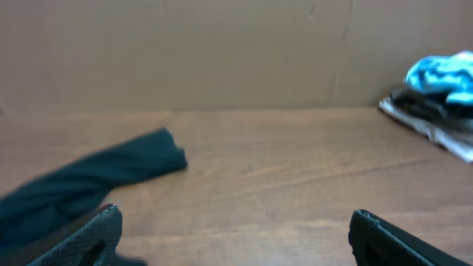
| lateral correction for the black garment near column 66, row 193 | Left. |
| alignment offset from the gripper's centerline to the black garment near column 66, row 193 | Left: 0.22 metres, down: 0.13 metres. |
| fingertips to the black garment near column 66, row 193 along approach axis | 0.17 metres. |
